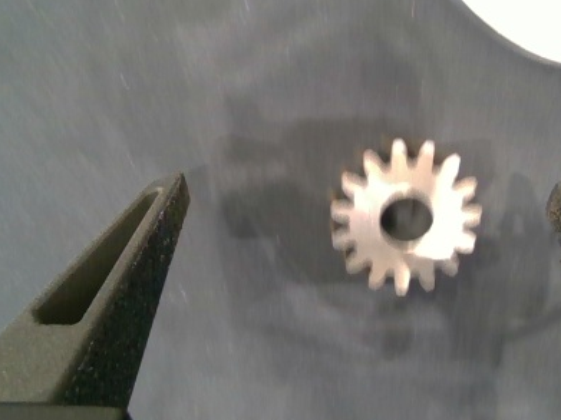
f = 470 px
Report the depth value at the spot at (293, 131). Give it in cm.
14.5 centimeters
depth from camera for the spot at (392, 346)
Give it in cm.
16.1 centimeters
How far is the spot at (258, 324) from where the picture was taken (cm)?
16.1 centimeters
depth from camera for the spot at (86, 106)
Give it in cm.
14.6 centimeters
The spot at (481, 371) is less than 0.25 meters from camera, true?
Yes
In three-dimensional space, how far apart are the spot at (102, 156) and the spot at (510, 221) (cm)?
13.3 centimeters
